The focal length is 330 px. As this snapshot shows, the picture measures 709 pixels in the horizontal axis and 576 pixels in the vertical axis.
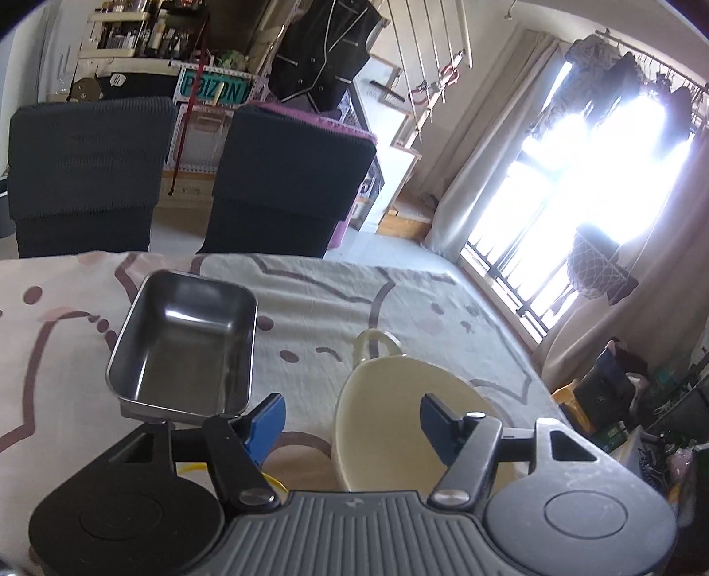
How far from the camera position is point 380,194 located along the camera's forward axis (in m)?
2.215

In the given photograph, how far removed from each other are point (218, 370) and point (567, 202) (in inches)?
102.90

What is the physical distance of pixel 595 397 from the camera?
1.431 m

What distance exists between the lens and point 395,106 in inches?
67.12

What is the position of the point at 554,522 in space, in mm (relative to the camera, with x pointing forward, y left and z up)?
(46, -39, -38)

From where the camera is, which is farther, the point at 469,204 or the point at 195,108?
the point at 469,204

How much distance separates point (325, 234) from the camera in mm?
956

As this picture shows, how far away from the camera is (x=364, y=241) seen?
2297 millimetres

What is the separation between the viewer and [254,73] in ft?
4.172

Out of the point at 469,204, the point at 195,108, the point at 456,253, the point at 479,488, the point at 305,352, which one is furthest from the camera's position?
the point at 456,253

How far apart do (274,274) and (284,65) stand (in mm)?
1496

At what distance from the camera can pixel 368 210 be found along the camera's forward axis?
2289 mm

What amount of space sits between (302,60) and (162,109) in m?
1.163

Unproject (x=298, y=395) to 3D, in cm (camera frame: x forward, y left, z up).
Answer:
(29.2, 5.0, -6.4)

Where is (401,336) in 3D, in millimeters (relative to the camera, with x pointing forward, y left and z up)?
(414, -61, -16)

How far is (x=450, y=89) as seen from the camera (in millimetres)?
2136

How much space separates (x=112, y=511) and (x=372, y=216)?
2445 millimetres

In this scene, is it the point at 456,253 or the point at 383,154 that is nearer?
the point at 383,154

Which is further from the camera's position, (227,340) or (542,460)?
(227,340)

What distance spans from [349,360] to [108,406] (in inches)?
9.44

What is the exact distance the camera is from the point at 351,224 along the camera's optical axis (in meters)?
2.391

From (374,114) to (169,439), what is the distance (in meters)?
2.079

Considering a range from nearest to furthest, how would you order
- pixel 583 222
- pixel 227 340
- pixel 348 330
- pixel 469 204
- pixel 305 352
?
pixel 227 340
pixel 305 352
pixel 348 330
pixel 583 222
pixel 469 204
